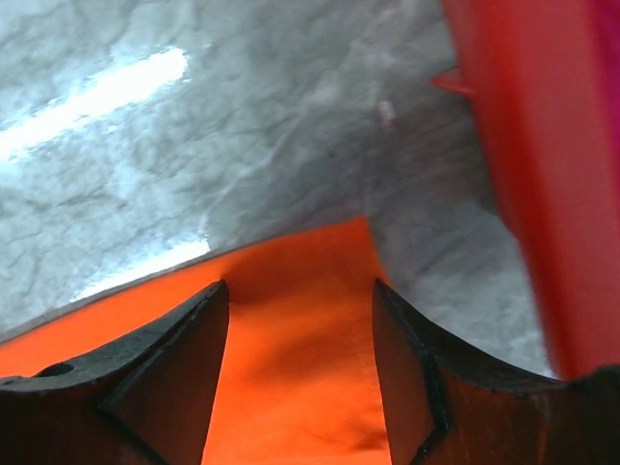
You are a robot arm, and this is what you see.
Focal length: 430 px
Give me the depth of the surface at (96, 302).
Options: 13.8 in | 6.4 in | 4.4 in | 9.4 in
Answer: 6.4 in
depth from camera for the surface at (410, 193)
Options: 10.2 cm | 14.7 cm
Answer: 14.7 cm
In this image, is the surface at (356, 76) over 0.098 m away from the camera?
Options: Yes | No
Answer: Yes
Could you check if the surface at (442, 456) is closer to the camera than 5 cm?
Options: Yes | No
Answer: No
